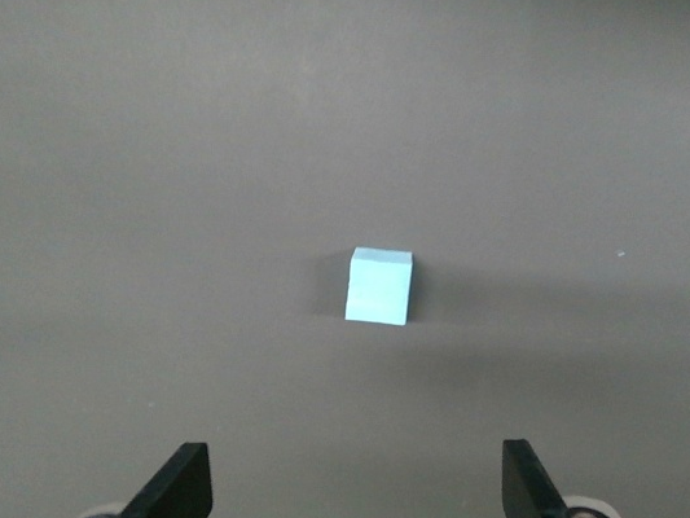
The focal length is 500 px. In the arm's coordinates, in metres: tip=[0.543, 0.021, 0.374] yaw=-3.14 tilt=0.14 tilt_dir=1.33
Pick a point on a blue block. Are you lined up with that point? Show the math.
Blue block: at (381, 272)
Going straight down, the gripper lands at: (389, 277)
Gap right in the image ≈ -0.008 m
Gap up in the image ≈ 0.005 m
Image right, in the arm's axes = (cos(yaw), sin(yaw)) = (cos(-3.14), sin(-3.14)) = (-1.000, -0.002)
Image up, in the arm's axes = (-sin(yaw), cos(yaw)) = (0.002, -1.000)
Move = gap right * image right + gap up * image up = -0.008 * (-1.000, -0.002) + 0.005 * (0.002, -1.000) = (0.008, -0.005) m
Target = tip + move = (0.543, 0.021) + (0.008, -0.005) = (0.551, 0.016) m
Distance to move = sqrt(0.008^2 + (-0.005)^2) = 0.009 m
Lined up (within 0.02 m)? 0.009 < 0.02, so yes
